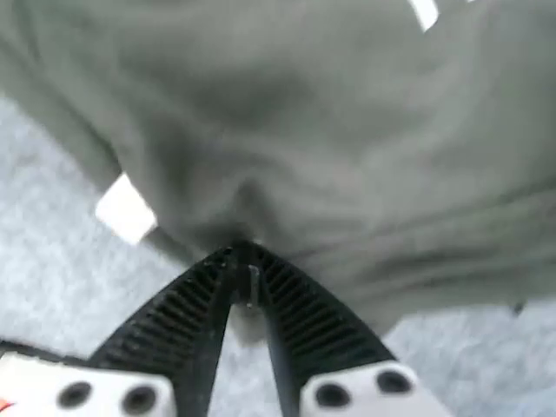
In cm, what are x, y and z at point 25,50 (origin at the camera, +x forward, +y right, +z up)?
(13.2, -8.3, 5.1)

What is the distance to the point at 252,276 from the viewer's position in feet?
0.414

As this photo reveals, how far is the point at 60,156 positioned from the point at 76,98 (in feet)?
0.095

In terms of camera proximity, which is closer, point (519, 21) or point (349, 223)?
point (519, 21)

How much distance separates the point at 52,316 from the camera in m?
0.221

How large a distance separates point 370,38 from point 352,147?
3.5 cm

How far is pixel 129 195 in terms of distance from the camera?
0.513 ft

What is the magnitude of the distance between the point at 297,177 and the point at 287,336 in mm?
65

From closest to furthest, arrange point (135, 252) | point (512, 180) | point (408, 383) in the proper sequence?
point (408, 383) < point (512, 180) < point (135, 252)

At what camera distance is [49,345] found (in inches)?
9.42

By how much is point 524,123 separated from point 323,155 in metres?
0.062

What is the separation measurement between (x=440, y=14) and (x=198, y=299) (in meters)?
0.103

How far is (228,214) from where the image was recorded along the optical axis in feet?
0.502

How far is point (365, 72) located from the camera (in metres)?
0.121

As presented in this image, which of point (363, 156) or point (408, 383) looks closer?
point (408, 383)

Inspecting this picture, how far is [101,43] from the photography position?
0.415 ft

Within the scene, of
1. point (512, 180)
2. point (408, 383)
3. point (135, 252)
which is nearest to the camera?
point (408, 383)

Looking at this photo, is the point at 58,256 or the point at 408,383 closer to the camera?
the point at 408,383

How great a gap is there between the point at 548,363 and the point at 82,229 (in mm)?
229

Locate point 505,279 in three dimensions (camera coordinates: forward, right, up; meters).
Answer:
(0.151, 0.088, -0.029)

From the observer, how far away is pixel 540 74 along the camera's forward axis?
4.50 inches

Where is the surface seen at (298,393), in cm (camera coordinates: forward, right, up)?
(7.8, 0.5, -3.7)

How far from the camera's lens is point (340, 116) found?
13.0cm
